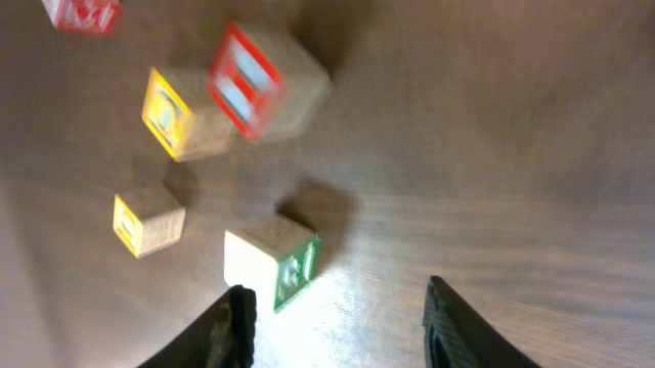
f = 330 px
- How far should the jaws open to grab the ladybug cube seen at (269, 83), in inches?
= 1.7
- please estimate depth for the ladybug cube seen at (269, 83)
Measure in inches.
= 4.5
